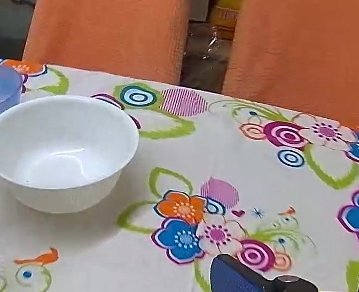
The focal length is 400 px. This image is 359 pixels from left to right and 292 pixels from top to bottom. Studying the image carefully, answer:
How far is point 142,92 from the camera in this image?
0.43m

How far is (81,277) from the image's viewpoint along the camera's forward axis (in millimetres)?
235

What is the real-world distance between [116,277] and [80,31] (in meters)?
0.70

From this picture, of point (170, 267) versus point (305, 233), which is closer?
point (170, 267)

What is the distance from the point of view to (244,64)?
806mm

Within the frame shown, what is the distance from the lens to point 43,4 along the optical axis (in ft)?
2.71

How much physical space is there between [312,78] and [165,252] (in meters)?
0.65

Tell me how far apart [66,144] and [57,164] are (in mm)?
20

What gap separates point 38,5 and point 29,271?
29.78 inches

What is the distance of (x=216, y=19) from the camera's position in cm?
110.6

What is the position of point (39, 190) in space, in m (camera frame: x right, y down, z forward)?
(-0.085, 0.027, 0.232)

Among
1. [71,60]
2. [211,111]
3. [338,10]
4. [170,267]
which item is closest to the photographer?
[170,267]

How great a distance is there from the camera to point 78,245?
255 mm

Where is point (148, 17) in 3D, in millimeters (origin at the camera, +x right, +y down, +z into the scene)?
(-58, -261, 784)

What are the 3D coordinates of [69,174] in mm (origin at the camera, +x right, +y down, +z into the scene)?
(-87, 23, 309)

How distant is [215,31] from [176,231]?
0.85 meters

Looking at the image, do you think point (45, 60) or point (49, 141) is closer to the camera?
point (49, 141)

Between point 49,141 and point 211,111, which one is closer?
point 49,141

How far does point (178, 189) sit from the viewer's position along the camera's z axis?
0.31 m

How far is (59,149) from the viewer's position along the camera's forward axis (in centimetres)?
32.5

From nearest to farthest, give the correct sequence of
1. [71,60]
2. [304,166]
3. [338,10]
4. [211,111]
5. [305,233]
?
1. [305,233]
2. [304,166]
3. [211,111]
4. [338,10]
5. [71,60]

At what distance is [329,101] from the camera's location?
0.81 m

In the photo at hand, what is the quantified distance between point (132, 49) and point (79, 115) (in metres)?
0.52
